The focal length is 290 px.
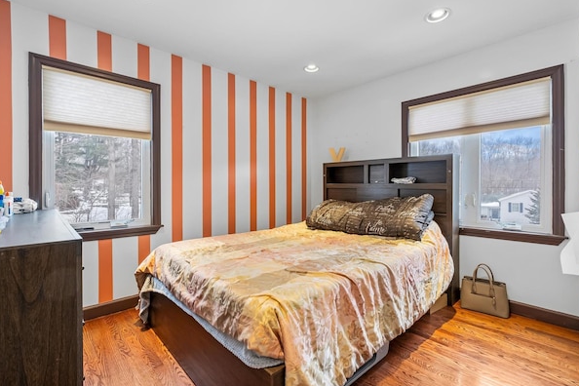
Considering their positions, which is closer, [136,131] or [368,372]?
[368,372]

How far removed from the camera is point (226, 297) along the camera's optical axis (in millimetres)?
1425

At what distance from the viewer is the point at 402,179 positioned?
3.08 meters

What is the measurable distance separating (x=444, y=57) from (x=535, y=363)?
2712 mm

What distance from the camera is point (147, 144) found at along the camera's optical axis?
9.38 ft

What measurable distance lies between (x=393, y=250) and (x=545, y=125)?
175cm

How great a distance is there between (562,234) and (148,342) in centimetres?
338

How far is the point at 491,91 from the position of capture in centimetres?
265

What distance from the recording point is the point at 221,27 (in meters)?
2.41

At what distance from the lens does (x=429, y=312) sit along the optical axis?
257 centimetres

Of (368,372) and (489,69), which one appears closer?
(368,372)

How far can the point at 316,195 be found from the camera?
4.30 m

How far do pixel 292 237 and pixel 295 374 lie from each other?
162cm

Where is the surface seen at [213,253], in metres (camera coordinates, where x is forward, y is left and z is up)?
(2.12, 0.55, -0.45)

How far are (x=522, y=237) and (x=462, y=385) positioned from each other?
5.03 feet

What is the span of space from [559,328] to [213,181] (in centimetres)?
341

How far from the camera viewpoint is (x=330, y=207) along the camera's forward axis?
3.31 m

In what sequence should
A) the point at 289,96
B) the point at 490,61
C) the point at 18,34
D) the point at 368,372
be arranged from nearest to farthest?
1. the point at 368,372
2. the point at 18,34
3. the point at 490,61
4. the point at 289,96

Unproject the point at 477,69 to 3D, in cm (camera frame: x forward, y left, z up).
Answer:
(272, -182, 120)

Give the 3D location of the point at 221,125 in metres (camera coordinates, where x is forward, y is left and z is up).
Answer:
(3.31, 0.78, 0.78)

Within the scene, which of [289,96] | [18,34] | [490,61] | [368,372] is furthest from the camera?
[289,96]

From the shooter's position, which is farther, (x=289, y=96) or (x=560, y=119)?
(x=289, y=96)

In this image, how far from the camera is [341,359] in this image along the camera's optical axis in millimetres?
1436
